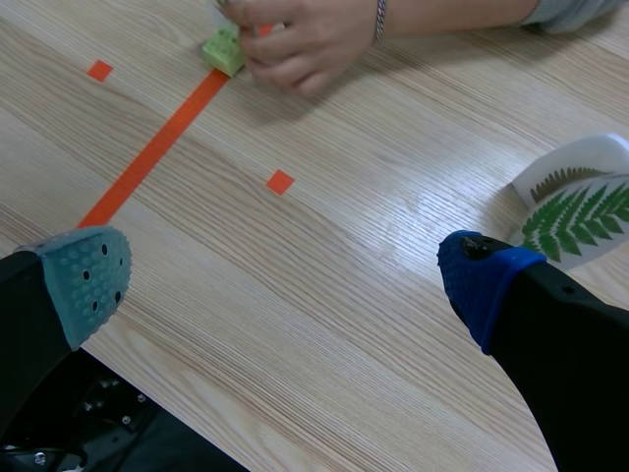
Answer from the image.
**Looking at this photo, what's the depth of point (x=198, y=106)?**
Depth: 38 cm.

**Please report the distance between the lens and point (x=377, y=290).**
33 cm, roughly.

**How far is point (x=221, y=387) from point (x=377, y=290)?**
The distance is about 15 cm.

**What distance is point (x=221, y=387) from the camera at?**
31 cm, roughly.

